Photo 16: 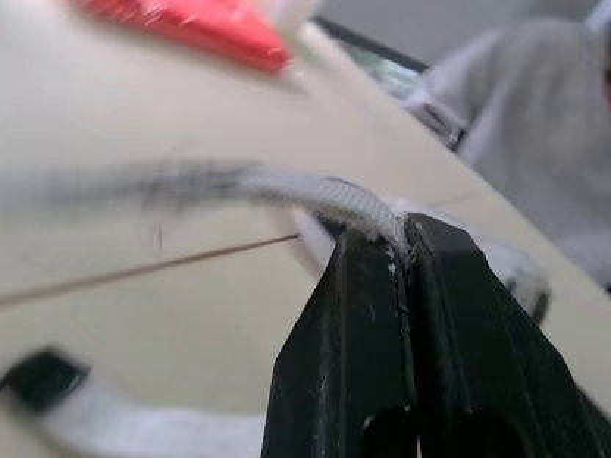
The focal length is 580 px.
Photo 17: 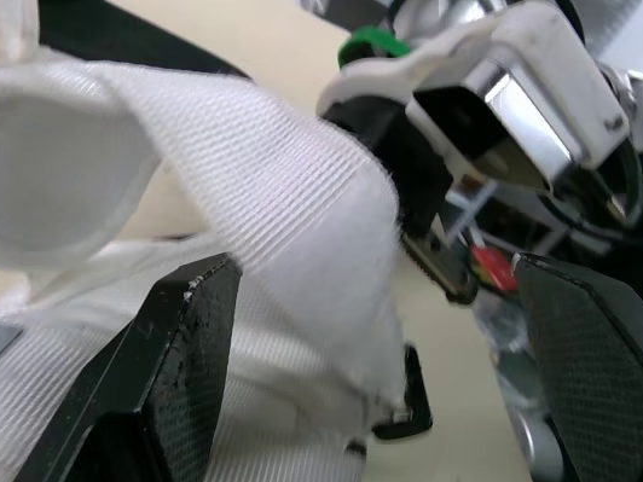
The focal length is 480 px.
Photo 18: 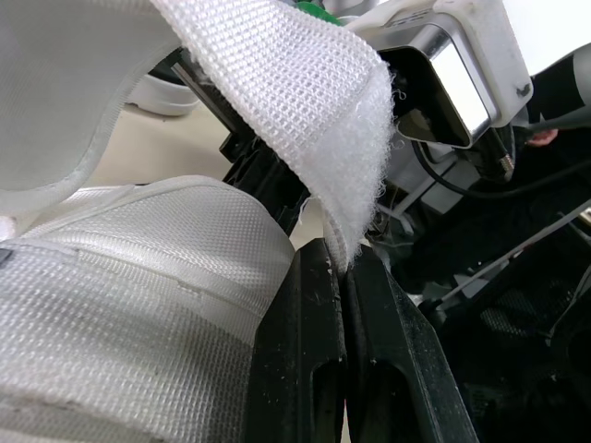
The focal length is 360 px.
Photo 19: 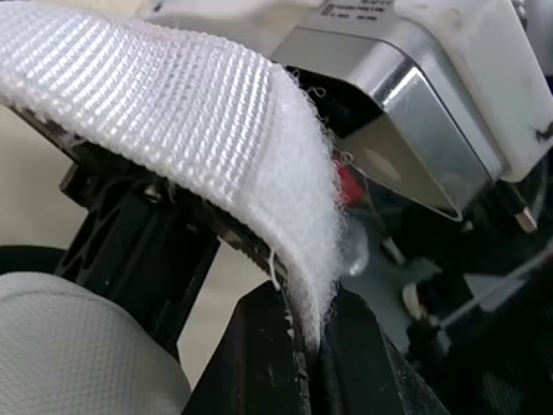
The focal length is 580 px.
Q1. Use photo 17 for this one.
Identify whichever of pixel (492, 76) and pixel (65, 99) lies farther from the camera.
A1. pixel (492, 76)

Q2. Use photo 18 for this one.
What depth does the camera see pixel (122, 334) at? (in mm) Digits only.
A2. 65

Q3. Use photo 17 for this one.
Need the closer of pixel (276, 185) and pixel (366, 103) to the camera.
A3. pixel (276, 185)

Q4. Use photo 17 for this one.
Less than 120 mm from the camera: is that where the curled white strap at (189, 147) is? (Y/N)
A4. Y.

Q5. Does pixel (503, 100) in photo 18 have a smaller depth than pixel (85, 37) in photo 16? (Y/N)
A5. Y.

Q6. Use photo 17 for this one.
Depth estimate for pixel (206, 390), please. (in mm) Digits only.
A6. 78

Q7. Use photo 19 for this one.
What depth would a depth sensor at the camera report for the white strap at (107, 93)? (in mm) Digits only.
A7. 69

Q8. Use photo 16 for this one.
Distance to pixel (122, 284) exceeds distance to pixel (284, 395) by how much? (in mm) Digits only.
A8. 158

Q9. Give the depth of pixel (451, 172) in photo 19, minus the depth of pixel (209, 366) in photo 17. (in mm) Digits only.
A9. 21

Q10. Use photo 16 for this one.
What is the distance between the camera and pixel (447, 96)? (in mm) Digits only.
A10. 991

